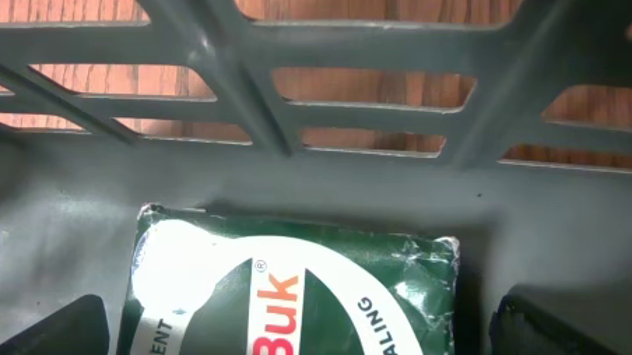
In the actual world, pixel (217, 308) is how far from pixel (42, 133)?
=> 57 mm.
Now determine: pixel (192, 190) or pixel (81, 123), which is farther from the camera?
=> Pixel (192, 190).
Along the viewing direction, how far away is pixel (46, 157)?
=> 110 mm.
